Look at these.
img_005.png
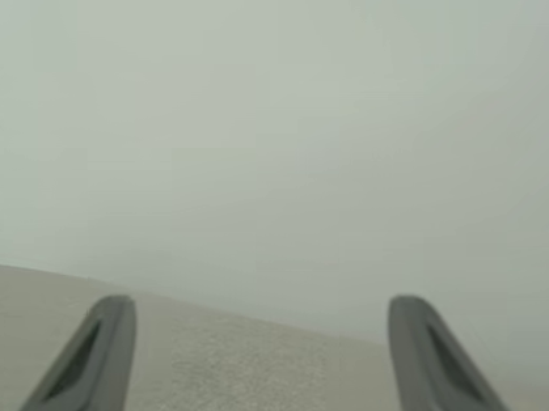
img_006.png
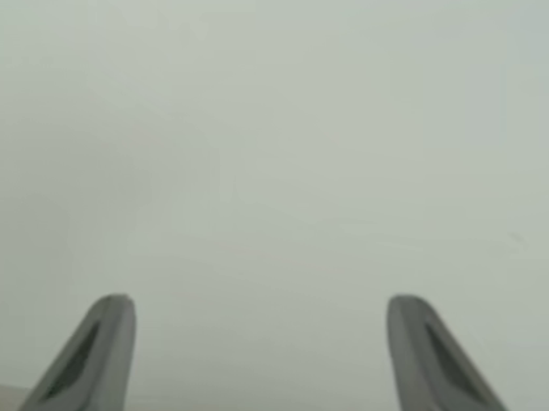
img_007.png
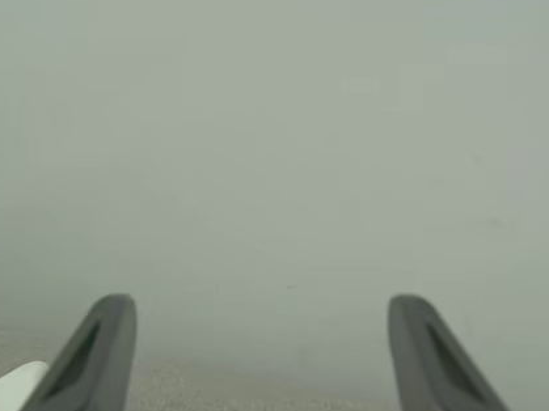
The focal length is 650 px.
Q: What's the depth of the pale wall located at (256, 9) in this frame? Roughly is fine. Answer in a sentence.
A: The pale wall located at (256, 9) sits about 52 centimeters away.
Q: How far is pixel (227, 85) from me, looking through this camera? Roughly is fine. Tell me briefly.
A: Roughly 54 centimeters.
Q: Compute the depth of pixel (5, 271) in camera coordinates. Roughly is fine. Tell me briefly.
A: About 62 centimeters from the camera.
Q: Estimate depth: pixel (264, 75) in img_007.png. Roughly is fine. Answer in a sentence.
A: I'd say 53 centimeters.
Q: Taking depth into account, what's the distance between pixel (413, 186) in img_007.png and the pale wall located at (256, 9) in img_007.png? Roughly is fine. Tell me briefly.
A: About 19 centimeters, straight-line.
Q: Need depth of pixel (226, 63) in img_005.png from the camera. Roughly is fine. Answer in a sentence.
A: The camera is 66 centimeters from pixel (226, 63) in img_005.png.
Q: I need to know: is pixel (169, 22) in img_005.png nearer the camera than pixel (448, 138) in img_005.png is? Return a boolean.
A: false
